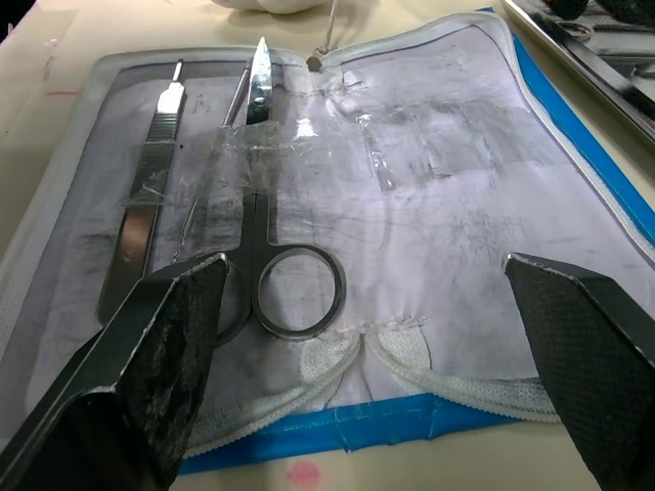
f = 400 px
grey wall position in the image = No grey wall in view
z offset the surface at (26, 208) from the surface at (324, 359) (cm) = 3
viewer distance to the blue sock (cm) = No blue sock visible
